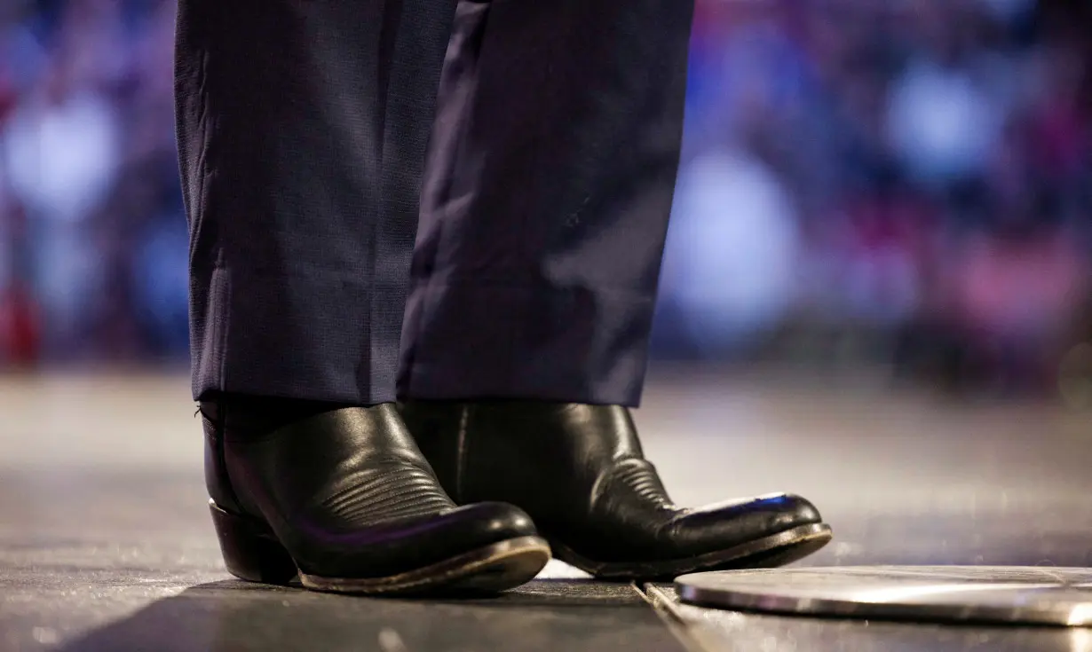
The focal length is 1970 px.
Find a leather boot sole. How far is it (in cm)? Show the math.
Pixel: (431, 579)
Opposite edges: (222, 550), (536, 572)
Apparent size = √((536 − 222)² + (572 − 550)²) = 315 px
Actual size ≈ 20.1 cm
Distance from the camera = focal length × actual size / apparent size = 1970 × 20.1 / 315 = 125.7 cm
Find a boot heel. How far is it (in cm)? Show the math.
Pixel: (251, 550)
Opposite edges: (209, 508), (289, 581)
Apparent size = √((289 − 209)² + (581 − 508)²) = 108 px
Actual size ≈ 7.7 cm
Distance from the camera = focal length × actual size / apparent size = 1970 × 7.7 / 108 = 140.5 cm
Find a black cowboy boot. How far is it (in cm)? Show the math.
Pixel: (599, 490)
Opposite edges: (403, 418), (799, 558)
Apparent size = √((799 − 403)² + (558 − 418)²) = 420 px
Actual size ≈ 31.9 cm
Distance from the camera = focal length × actual size / apparent size = 1970 × 31.9 / 420 = 149.6 cm
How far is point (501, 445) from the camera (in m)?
1.51
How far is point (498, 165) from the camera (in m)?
1.54
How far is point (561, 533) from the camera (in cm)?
149.8
